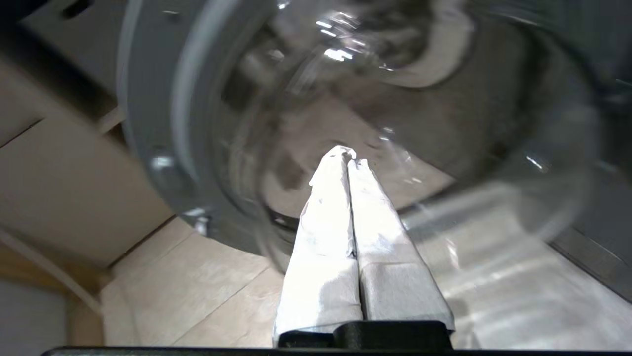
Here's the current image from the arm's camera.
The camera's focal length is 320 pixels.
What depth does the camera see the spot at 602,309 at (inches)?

Around 24.4 in

